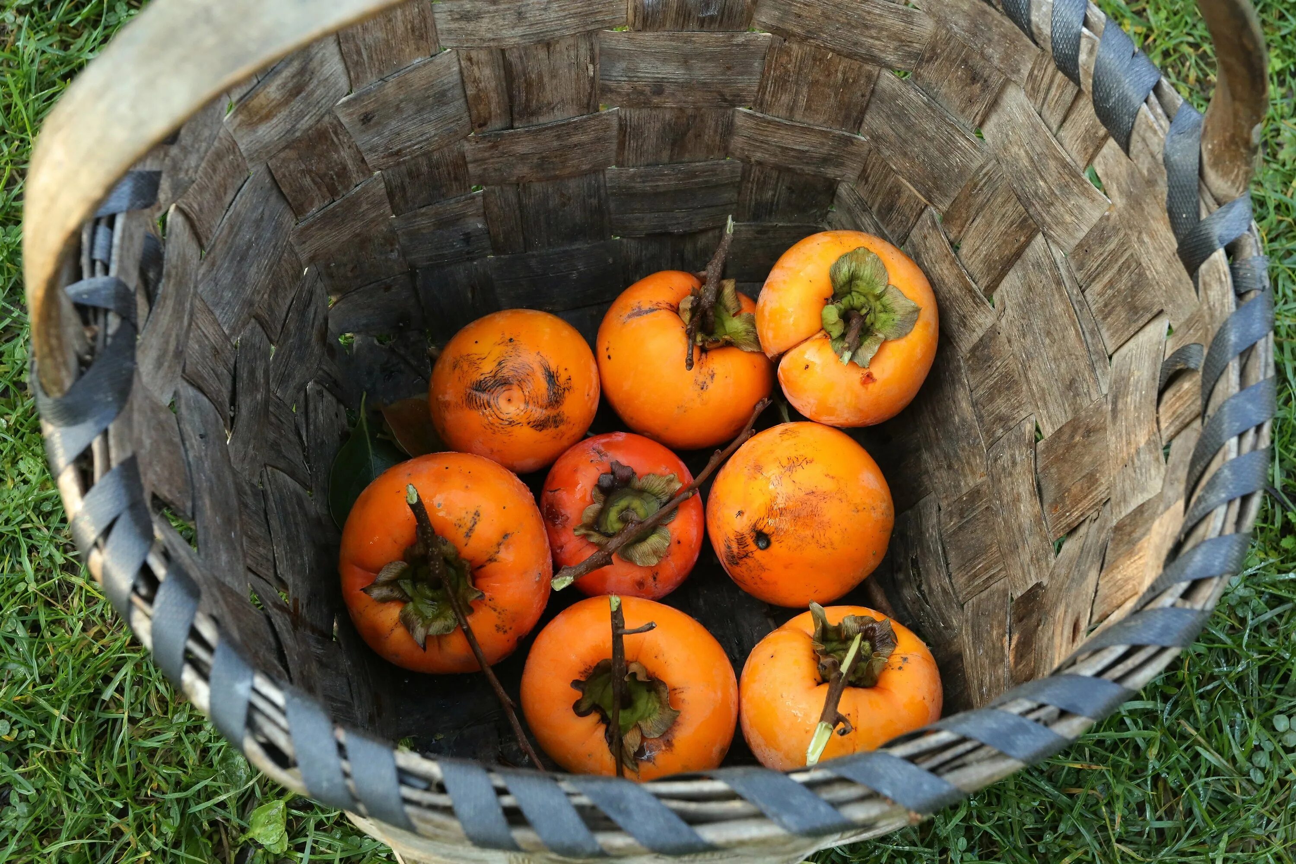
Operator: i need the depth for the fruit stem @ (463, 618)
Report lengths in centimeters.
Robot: The distance from the camera to the fruit stem @ (463, 618) is 52.6 cm.
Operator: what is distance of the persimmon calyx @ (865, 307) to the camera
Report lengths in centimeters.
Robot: From the viewpoint of this photo, the persimmon calyx @ (865, 307) is 56.5 cm away.
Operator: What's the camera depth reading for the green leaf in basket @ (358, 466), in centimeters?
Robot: From the viewpoint of this photo, the green leaf in basket @ (358, 466) is 59.4 cm away.
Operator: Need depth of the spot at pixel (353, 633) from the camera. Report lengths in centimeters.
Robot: The spot at pixel (353, 633) has a depth from the camera of 56.1 cm.
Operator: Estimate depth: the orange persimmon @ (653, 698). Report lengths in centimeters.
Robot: The estimated depth of the orange persimmon @ (653, 698) from the camera is 52.2 cm.
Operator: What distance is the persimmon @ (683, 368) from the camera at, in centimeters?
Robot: The persimmon @ (683, 368) lies at roughly 58.4 cm from the camera.
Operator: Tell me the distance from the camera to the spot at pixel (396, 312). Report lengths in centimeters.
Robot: Looking through the camera, the spot at pixel (396, 312) is about 62.3 cm away.
